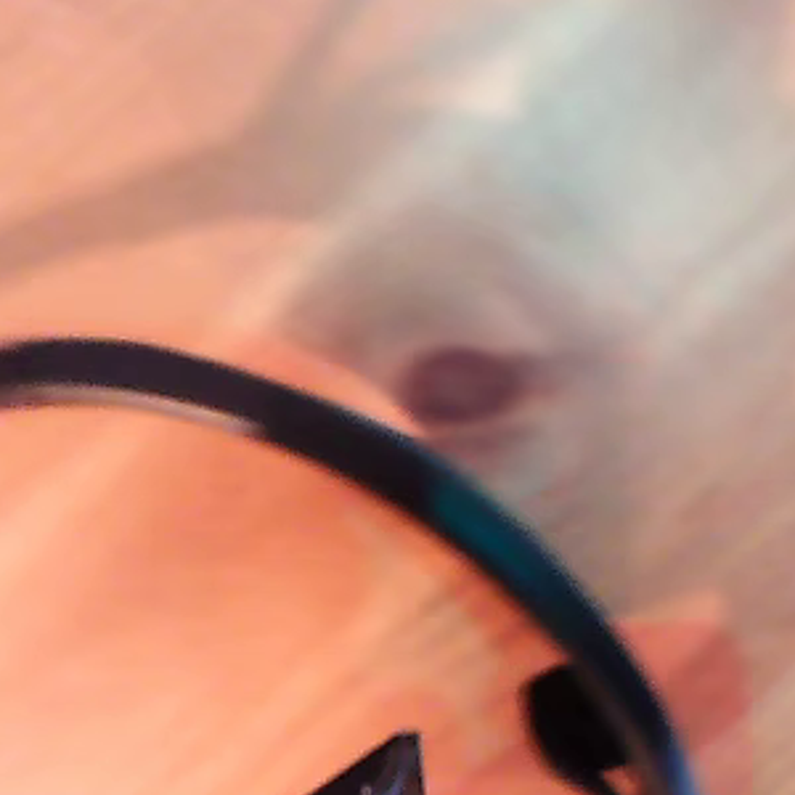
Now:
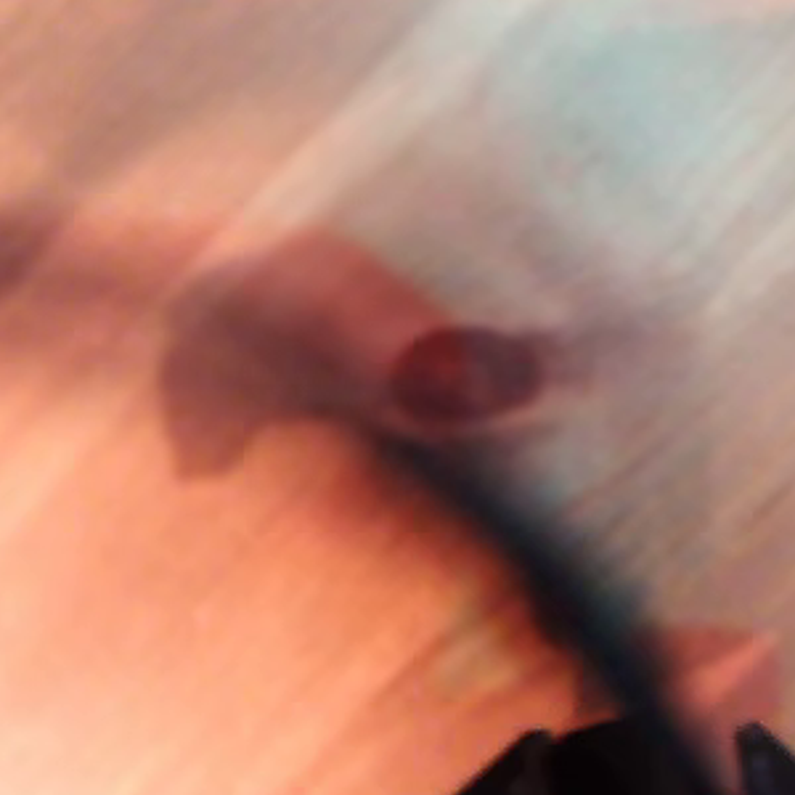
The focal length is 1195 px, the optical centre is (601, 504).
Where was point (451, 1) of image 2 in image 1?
[462, 96]
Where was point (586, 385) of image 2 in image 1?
[557, 398]
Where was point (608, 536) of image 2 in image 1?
[568, 522]
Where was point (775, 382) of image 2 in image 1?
[707, 403]
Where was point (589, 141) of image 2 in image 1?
[565, 207]
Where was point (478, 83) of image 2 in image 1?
[480, 159]
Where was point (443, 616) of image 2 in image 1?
[434, 582]
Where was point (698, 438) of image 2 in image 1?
[645, 445]
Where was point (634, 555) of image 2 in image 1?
[591, 538]
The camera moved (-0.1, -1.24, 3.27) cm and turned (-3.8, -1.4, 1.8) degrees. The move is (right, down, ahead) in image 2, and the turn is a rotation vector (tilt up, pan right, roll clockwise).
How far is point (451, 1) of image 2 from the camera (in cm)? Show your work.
Match in image 1: (462, 96)
Lens distortion: small
Corrected for the turn = (462, 96) rotated by (3.8, 1.4, -1.8) degrees = (474, 11)
Parallax in x = 474 - 451 = 23 px
Pixels from centre = 474 - 601 = -127 px
Depth = (focal length * move right - pixels from centre * move ahead) / parallax = (1195 * (-0.1) - (-127) * 3.27) / 23 = (-119.5 - (-415.29)) / 23 = 295.79 / 23 = 12.9 cm
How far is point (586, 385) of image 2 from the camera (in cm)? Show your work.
Match in image 1: (557, 398)
Lens distortion: small
Corrected for the turn = (557, 398) rotated by (3.8, 1.4, -1.8) degrees = (581, 319)
Parallax in y = 319 - 385 = -66 px
Pixels from centre = 319 - 504 = -185 px
Depth = (focal length * move down - pixels from centre * move ahead) / parallax = (1195 * (-1.24) - (-185) * 3.27) / (-66) = (-1481.8 - (-604.95)) / (-66) = -876.85 / (-66) = 13.3 cm
